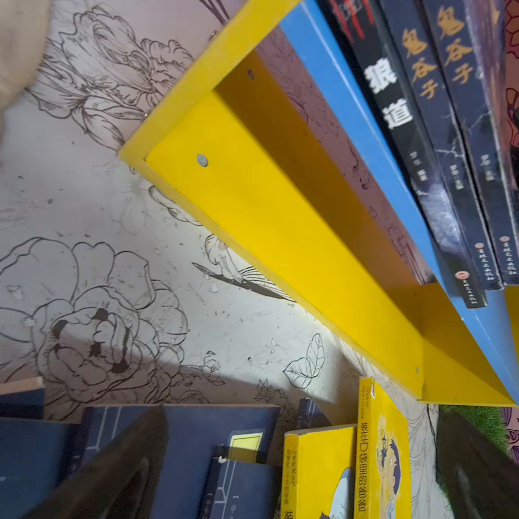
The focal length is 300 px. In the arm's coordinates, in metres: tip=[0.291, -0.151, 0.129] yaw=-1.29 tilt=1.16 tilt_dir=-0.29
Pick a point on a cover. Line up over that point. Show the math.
Cover: at (210, 430)
Spot straight below the gripper: (126, 417)
Offset right in the picture ~ 0.034 m
Offset up in the picture ~ -0.007 m
Picture right, in the arm's axes = (cos(yaw), sin(yaw)) = (cos(-1.29), sin(-1.29)) = (0.277, -0.961)
Picture up, in the arm's axes = (-sin(yaw), cos(yaw)) = (0.961, 0.277)
Move = offset right * picture right + offset up * picture up = 0.034 * (0.277, -0.961) + (-0.007) * (0.961, 0.277) = (0.003, -0.035) m
Target = tip + move = (0.291, -0.151) + (0.003, -0.035) = (0.294, -0.186) m
Length of the move = sqrt(0.003**2 + (-0.035)**2) = 0.035 m
Lined up before moving (within 0.02 m)? 0.035 >= 0.02, so no
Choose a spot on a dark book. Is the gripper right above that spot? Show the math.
Dark book: at (465, 30)
Spot straight below the gripper: (126, 417)
Offset right in the picture ~ 0.011 m
Offset up in the picture ~ 0.129 m
Picture right, in the arm's axes = (cos(yaw), sin(yaw)) = (cos(-1.29), sin(-1.29)) = (0.277, -0.961)
Picture up, in the arm's axes = (-sin(yaw), cos(yaw)) = (0.961, 0.277)
Move = offset right * picture right + offset up * picture up = 0.011 * (0.277, -0.961) + 0.129 * (0.961, 0.277) = (0.127, 0.025) m
Target = tip + move = (0.291, -0.151) + (0.127, 0.025) = (0.418, -0.126) m
Length of the move = sqrt(0.127**2 + 0.025**2) = 0.129 m
Lined up (within 0.02 m)? 0.129 >= 0.02, so no
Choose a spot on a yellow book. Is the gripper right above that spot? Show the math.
Yellow book: at (383, 467)
Spot straight below the gripper: (126, 417)
Offset right in the picture ~ 0.225 m
Offset up in the picture ~ -0.048 m
Picture right, in the arm's axes = (cos(yaw), sin(yaw)) = (cos(-1.29), sin(-1.29)) = (0.277, -0.961)
Picture up, in the arm's axes = (-sin(yaw), cos(yaw)) = (0.961, 0.277)
Move = offset right * picture right + offset up * picture up = 0.225 * (0.277, -0.961) + (-0.048) * (0.961, 0.277) = (0.016, -0.230) m
Target = tip + move = (0.291, -0.151) + (0.016, -0.230) = (0.307, -0.381) m
Length of the move = sqrt(0.016**2 + (-0.230)**2) = 0.231 m
Lined up (within 0.02 m)? 0.231 >= 0.02, so no
